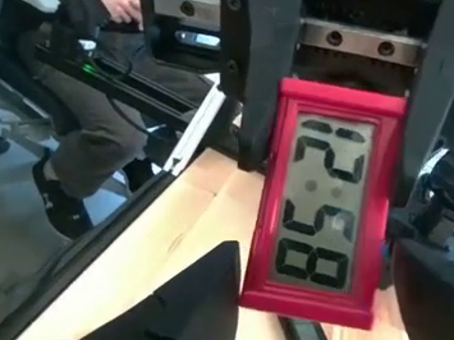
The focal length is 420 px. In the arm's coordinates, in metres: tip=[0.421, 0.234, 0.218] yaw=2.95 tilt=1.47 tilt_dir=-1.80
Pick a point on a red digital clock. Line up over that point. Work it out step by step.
Red digital clock: pixel (319, 203)
Spot straight below the gripper: (326, 253)
Gap right in the image ≈ -0.008 m
Gap up in the image ≈ 0.003 m
Image right, in the arm's axes = (cos(yaw), sin(yaw)) = (cos(2.95), sin(2.95)) = (-0.982, 0.190)
Image up, in the arm's axes = (-sin(yaw), cos(yaw)) = (-0.190, -0.982)
Move = gap right × image right + gap up × image up = -0.008 × (-0.982, 0.190) + 0.003 × (-0.190, -0.982) = (0.007, -0.004) m
Target = tip + move = (0.421, 0.234) + (0.007, -0.004) = (0.428, 0.230) m
Length of the move = √(0.007² + (-0.004)²) = 0.008 m
Lined up before moving (within 0.02 m)? 0.008 < 0.02, so yes
